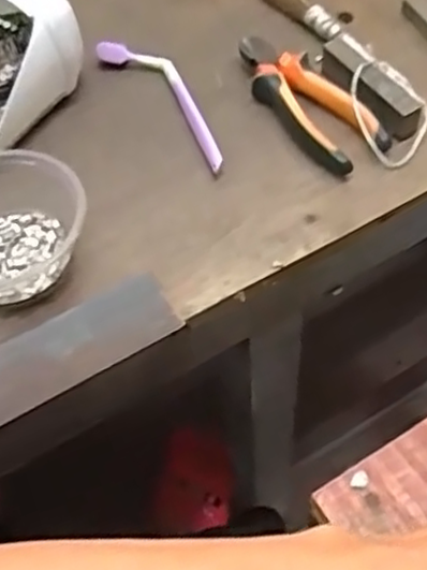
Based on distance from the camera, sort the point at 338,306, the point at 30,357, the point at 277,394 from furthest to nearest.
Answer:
the point at 338,306 > the point at 277,394 > the point at 30,357

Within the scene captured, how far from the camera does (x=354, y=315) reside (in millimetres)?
1277

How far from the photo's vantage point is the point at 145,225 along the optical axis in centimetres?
50.7

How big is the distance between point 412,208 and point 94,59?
0.926 ft

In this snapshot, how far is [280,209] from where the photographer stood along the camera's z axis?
511 millimetres

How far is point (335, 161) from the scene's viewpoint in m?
0.521

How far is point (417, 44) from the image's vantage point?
23.21 inches

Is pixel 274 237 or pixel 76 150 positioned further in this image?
pixel 76 150

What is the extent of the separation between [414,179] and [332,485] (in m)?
0.216

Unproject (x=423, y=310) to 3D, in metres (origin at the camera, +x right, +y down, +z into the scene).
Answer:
(0.357, 0.042, 1.275)

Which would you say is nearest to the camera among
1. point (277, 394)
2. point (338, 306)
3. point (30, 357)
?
point (30, 357)

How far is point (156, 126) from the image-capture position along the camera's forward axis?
0.567 meters

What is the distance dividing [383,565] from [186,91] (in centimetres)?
38.6

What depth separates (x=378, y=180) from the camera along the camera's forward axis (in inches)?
20.54

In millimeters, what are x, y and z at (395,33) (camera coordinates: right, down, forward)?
(151, -208, 604)

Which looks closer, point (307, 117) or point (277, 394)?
point (307, 117)

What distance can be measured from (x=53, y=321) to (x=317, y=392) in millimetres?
883

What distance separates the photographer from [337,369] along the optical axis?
1280 millimetres

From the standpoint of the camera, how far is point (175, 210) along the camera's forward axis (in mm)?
515

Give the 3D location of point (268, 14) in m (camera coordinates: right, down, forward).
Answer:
(0.047, -0.232, 0.624)

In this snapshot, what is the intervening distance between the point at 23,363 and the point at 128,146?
0.195 metres

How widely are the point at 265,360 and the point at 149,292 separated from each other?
5.56 inches

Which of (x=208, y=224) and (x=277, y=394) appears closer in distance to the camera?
(x=208, y=224)
